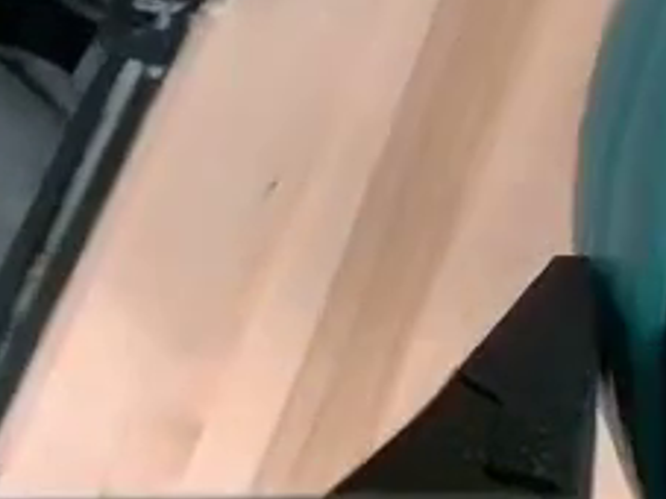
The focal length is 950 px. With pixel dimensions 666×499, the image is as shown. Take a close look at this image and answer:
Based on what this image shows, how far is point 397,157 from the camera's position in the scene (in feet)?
0.88

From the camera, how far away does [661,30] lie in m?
0.09

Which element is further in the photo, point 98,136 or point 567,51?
point 98,136

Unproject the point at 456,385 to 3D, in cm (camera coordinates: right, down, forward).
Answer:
(1.0, 1.0, 7.4)

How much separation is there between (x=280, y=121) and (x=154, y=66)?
4.1 cm

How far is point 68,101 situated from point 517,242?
1.499 feet

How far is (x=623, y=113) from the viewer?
101mm

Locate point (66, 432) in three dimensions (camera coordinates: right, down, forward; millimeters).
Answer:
(-69, 48, 286)

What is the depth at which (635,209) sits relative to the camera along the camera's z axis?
90mm

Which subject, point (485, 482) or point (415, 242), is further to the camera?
point (415, 242)

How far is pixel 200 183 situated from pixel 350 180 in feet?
0.14

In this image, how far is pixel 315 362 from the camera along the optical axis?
268 millimetres

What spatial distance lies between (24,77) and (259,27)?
0.42 meters

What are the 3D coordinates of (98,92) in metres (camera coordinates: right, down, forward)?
(-0.066, -0.046, 0.295)

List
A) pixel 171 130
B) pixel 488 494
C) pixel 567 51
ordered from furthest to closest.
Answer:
1. pixel 171 130
2. pixel 567 51
3. pixel 488 494

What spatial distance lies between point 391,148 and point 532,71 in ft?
0.15

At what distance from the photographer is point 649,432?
90 mm

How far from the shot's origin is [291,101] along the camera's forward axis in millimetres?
279

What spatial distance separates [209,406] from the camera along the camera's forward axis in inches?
10.83

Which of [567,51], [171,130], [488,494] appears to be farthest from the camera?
[171,130]

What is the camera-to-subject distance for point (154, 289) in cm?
28.4

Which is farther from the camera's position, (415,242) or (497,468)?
(415,242)

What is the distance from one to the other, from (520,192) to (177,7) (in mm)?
114
